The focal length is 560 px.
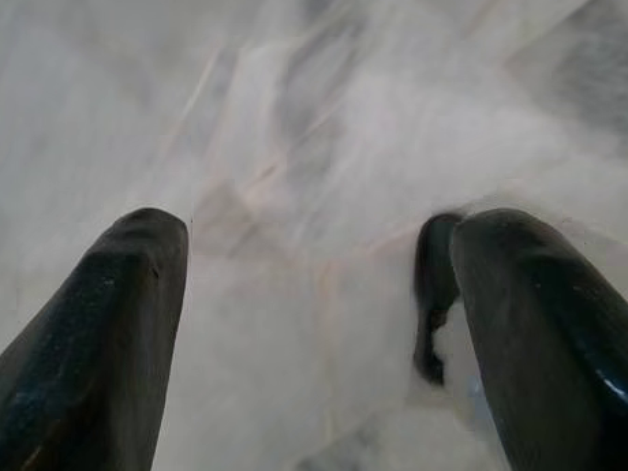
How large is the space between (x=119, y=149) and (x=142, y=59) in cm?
11.6

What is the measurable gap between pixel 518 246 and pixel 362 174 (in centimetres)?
56.9

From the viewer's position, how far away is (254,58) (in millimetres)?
652

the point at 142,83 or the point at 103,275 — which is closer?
the point at 103,275

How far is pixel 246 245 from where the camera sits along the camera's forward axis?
2.148ft

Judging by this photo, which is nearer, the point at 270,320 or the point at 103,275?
the point at 103,275

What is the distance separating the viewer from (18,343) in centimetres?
6.1

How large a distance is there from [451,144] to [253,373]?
13.85 inches

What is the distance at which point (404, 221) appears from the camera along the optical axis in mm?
643

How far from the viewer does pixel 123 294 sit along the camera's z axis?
0.067 m

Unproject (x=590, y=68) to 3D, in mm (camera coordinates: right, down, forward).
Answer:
(312, -189, 632)

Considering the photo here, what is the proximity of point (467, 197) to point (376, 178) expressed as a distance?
105 mm

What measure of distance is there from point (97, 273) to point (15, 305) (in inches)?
27.97

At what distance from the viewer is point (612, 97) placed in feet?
2.069

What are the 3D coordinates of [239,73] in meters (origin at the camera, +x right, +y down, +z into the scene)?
(-0.090, -0.195, 0.654)

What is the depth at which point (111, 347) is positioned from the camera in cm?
6.1

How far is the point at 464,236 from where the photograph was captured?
0.314 ft

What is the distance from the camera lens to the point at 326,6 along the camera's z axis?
0.647 meters

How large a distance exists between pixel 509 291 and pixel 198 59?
2.102ft

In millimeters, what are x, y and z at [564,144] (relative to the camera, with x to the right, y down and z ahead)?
(282, -103, 634)
